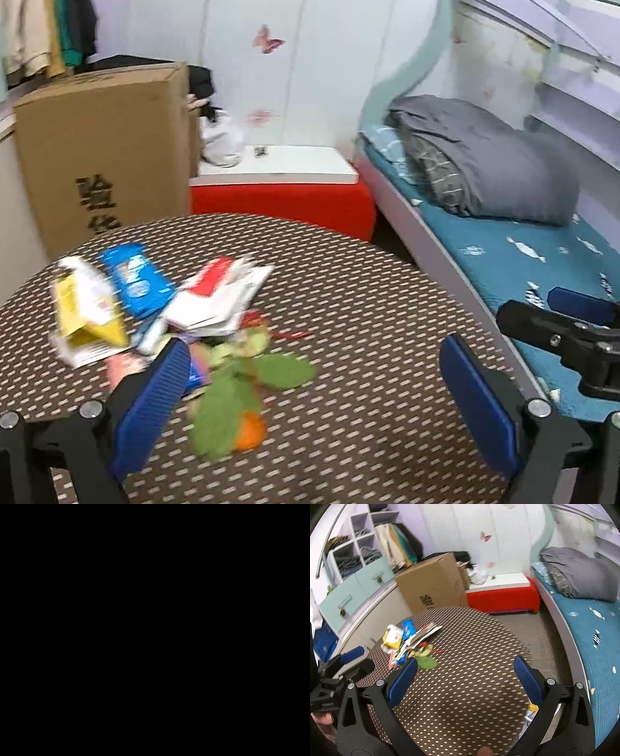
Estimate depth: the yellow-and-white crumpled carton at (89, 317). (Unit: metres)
0.227 metres.
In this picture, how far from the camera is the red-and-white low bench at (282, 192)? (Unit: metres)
1.251 metres.
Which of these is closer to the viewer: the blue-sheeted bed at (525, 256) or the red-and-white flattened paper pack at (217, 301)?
The red-and-white flattened paper pack.
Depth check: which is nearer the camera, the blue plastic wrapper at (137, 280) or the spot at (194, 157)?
The blue plastic wrapper at (137, 280).
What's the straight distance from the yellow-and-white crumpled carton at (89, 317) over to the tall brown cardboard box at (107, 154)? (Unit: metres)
0.596 metres.
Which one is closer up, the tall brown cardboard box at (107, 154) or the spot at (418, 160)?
The tall brown cardboard box at (107, 154).
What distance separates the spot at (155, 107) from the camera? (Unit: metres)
0.625 metres.
